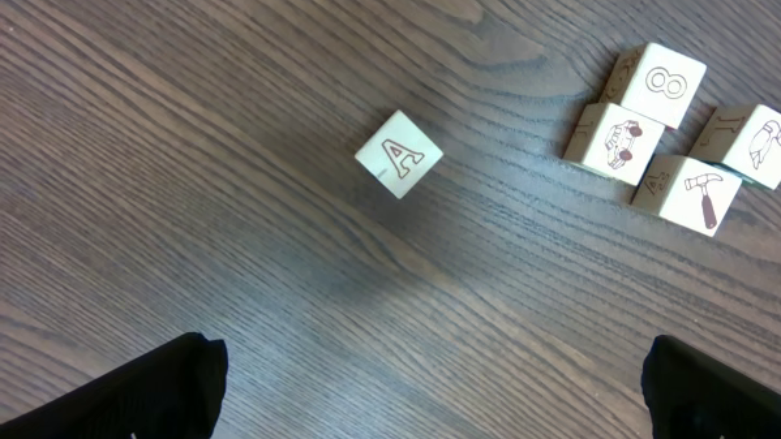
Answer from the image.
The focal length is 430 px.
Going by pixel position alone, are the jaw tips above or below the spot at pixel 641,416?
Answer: The jaw tips appear above the spot at pixel 641,416 in the photo.
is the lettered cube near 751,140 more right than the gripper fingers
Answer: yep
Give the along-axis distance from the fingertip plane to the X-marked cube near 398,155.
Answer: Roughly 4.5 in.
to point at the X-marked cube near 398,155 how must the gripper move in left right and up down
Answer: Roughly 0.3 in left and 0.4 in up.
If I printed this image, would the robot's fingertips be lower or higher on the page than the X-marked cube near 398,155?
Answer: In the image, the robot's fingertips appear lower than the X-marked cube near 398,155.
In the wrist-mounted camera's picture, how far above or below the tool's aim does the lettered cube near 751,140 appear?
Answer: Shift 0.7 in up to line up.
